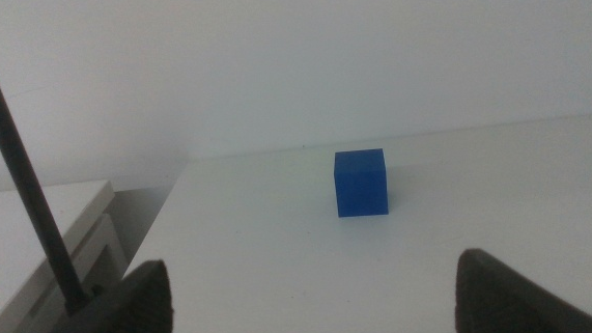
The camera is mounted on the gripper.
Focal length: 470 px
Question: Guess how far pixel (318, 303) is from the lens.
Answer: ~37.4 cm

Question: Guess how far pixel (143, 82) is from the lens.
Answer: ~63.7 cm

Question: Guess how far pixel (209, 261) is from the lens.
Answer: ~45.0 cm

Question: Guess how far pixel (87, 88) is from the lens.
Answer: ~64.6 cm

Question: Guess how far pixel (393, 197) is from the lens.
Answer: ~50.3 cm

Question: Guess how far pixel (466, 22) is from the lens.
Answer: ~57.6 cm

